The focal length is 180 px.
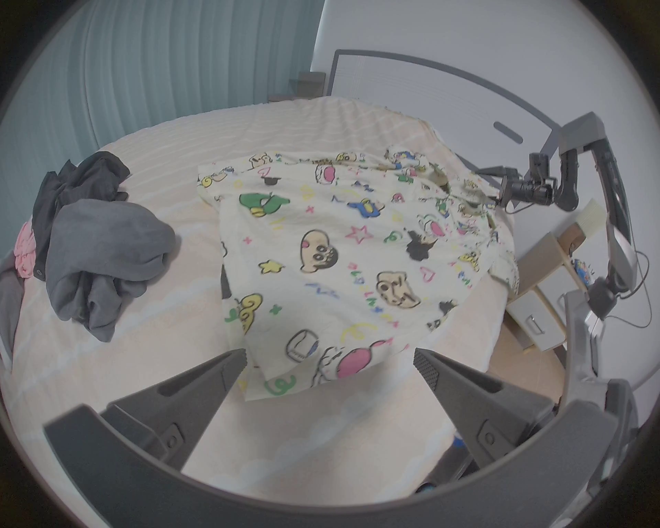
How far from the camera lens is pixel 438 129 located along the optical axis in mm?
719

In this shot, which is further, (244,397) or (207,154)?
(207,154)

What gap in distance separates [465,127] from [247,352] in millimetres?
1165

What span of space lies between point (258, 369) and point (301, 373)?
31 mm

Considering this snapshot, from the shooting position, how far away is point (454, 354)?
13.9 centimetres

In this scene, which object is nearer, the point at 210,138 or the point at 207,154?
the point at 207,154

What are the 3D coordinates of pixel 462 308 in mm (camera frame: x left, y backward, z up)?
(-154, -173, -50)

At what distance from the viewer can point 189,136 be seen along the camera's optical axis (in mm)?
397

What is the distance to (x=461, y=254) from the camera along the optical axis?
22.3 cm

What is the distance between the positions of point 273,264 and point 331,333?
0.080m

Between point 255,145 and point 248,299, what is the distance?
15.78 inches

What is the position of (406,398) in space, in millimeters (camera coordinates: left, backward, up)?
(-60, -110, -103)

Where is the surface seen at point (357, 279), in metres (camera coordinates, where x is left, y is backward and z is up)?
(-0.027, -0.165, -0.014)

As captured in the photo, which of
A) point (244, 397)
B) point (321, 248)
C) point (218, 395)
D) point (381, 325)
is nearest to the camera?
point (218, 395)

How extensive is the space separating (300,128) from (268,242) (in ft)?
1.743

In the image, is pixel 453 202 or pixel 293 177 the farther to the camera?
pixel 453 202

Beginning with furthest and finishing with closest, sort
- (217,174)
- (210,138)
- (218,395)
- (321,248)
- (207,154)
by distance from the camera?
(210,138)
(207,154)
(217,174)
(321,248)
(218,395)

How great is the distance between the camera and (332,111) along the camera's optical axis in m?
0.634

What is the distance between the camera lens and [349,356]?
0.406ft

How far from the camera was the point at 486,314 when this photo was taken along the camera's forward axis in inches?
6.89

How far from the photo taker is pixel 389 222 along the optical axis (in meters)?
0.220

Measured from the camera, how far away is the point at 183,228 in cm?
17.7

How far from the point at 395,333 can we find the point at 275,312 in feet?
0.329
